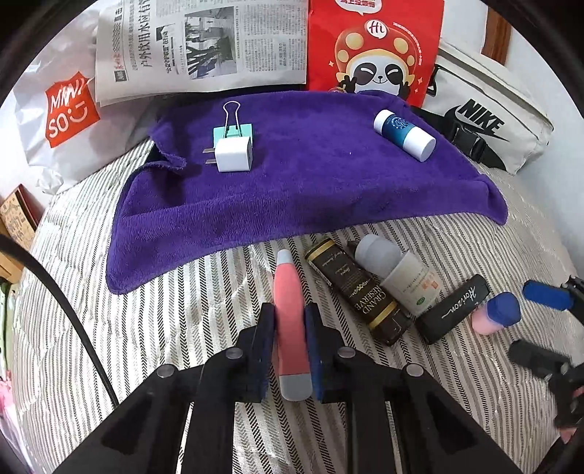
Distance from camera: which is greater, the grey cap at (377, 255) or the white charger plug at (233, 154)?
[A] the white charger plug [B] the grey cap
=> [A]
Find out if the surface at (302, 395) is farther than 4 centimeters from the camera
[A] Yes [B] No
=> [A]
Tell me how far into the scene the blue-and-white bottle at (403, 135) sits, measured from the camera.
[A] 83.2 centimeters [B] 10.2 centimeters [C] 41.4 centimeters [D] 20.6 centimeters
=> [D]
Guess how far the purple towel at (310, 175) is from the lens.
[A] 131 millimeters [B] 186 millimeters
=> [B]
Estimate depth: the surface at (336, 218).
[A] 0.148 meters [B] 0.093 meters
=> [A]
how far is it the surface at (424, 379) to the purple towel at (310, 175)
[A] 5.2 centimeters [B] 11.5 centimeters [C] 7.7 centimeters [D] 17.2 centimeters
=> [D]
